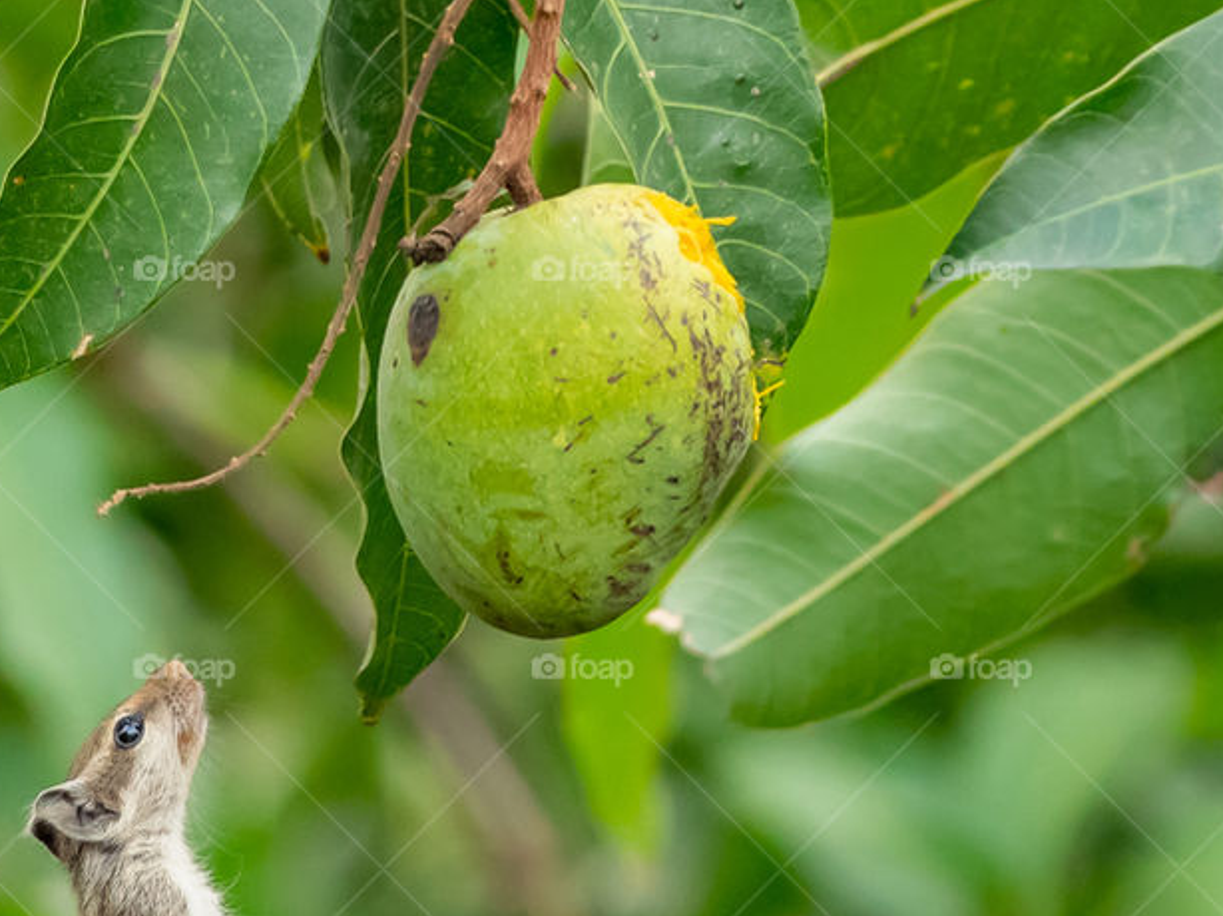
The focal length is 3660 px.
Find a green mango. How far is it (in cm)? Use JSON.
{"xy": [566, 405], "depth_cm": 62.8}
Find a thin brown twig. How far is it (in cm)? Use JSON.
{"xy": [542, 20], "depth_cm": 62.3}
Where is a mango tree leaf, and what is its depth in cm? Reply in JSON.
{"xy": [367, 108], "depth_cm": 78.5}
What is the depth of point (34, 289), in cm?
68.3
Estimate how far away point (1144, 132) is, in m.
0.80
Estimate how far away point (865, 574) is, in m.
1.01
